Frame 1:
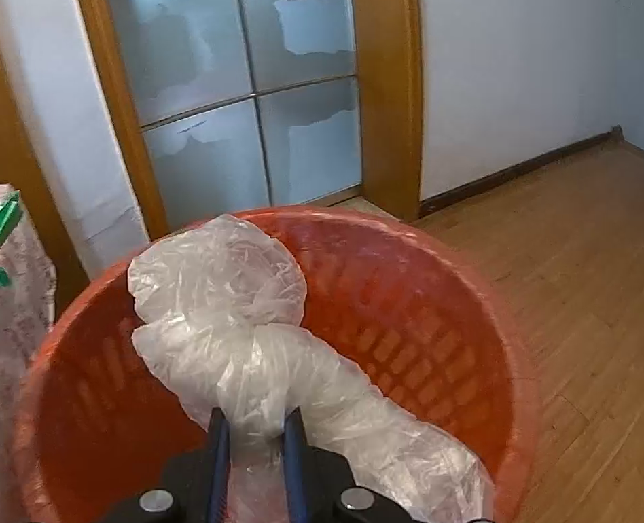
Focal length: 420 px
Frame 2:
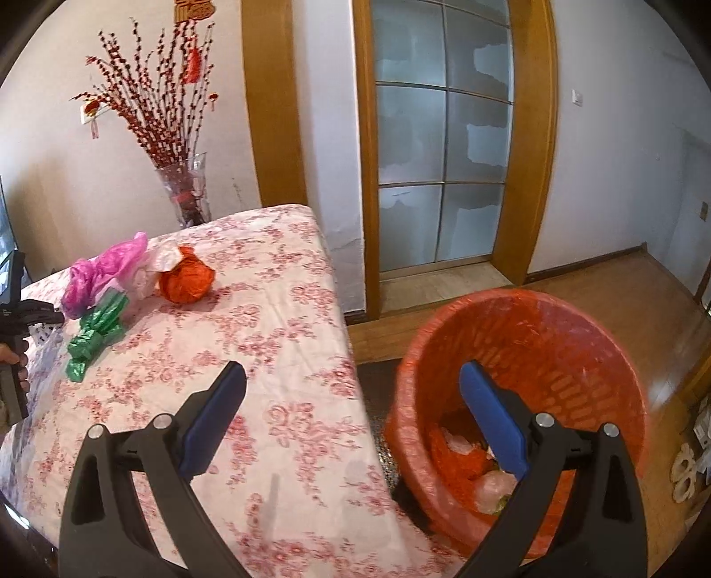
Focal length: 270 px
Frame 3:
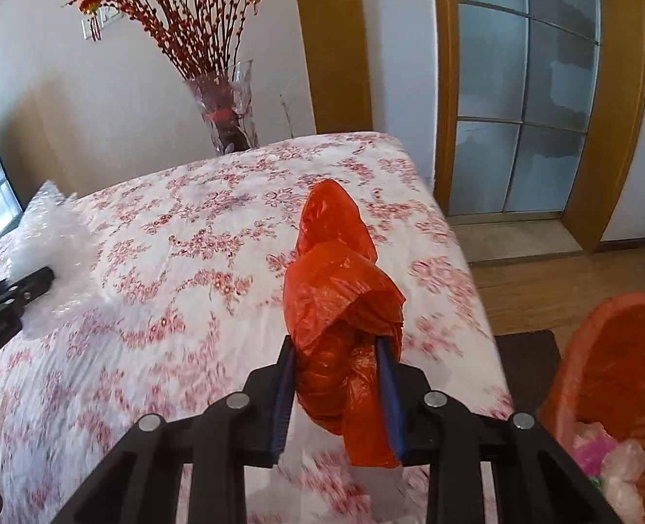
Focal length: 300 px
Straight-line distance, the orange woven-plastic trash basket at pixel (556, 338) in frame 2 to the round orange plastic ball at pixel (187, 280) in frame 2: 0.5 meters.
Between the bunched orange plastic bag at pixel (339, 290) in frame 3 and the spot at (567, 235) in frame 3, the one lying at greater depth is the spot at (567, 235) in frame 3.
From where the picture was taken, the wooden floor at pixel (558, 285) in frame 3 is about 1.1 meters away.
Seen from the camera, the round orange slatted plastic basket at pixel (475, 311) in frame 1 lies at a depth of 0.2 meters.
